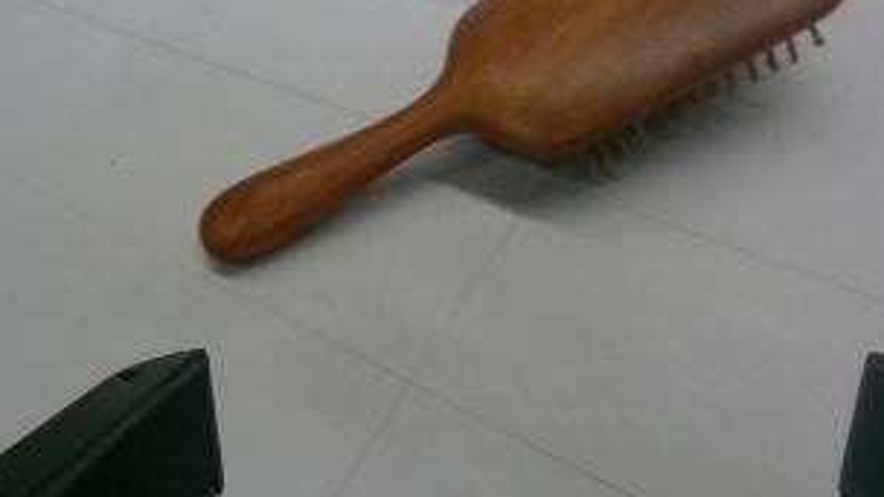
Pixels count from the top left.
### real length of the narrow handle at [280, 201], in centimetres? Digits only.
10

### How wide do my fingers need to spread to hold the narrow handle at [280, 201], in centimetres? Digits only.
2

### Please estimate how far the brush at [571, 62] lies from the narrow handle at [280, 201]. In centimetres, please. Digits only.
11

